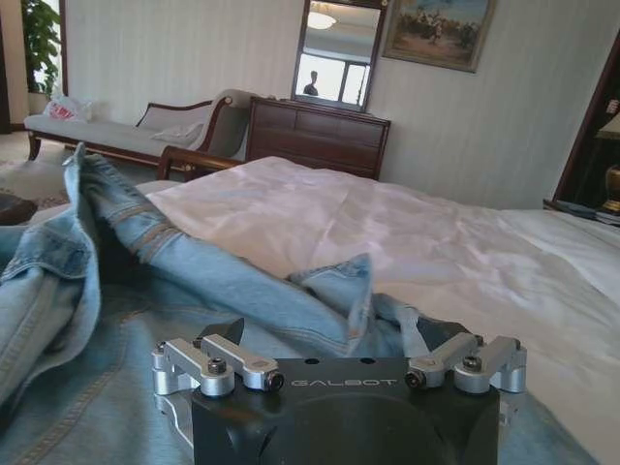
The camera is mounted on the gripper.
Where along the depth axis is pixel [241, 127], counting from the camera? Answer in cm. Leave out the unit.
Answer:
345
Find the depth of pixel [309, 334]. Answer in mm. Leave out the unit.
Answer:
483
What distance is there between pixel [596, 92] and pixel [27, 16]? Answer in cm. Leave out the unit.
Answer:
580
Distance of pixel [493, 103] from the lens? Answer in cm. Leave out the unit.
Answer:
329
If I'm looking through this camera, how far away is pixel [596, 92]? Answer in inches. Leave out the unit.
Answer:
119
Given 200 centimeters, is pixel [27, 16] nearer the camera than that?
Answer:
No.
